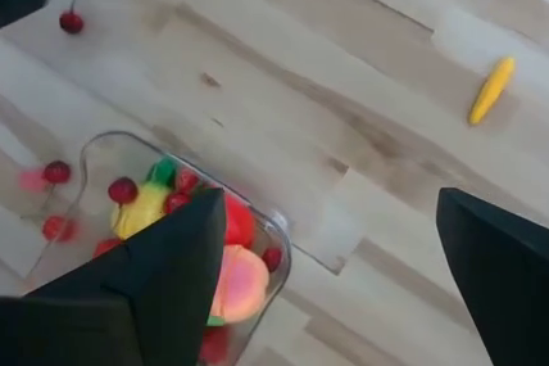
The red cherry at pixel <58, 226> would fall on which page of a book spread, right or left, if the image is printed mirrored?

right

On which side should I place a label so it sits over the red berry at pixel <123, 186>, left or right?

left

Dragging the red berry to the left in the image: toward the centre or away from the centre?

away from the centre

